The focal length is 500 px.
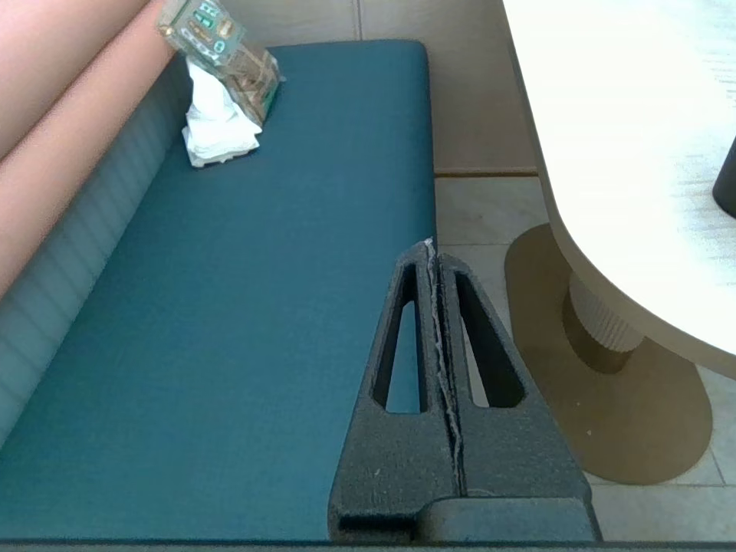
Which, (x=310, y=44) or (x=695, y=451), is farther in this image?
(x=310, y=44)

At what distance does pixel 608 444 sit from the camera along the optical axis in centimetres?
103.2

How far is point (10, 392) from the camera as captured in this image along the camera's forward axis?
0.637 metres

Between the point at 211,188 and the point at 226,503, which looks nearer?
the point at 226,503

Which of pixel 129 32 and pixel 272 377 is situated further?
pixel 129 32

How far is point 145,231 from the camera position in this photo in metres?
0.880

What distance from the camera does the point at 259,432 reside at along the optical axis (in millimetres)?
602

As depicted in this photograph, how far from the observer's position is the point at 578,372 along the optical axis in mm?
1150

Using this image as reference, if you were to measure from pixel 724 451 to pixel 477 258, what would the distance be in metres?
0.751

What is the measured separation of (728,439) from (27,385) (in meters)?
1.278

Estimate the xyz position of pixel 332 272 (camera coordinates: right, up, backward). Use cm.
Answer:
(-5.3, 0.5, -77.3)

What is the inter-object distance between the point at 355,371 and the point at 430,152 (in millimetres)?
540

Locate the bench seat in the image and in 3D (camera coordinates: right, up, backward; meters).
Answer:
(236, 306), at (-0.192, -0.044, -0.742)

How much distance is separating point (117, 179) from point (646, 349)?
46.68 inches

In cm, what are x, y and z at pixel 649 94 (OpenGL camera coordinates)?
(27.2, 17.5, -47.5)

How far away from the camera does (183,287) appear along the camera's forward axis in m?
0.779

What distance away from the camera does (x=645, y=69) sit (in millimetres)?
508

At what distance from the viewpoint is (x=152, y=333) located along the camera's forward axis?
721mm
